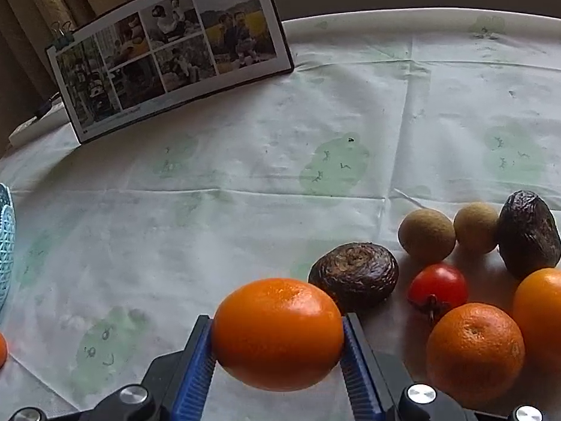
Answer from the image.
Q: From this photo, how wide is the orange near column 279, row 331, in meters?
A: 0.039 m
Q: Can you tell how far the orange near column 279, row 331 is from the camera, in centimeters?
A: 10.1 cm
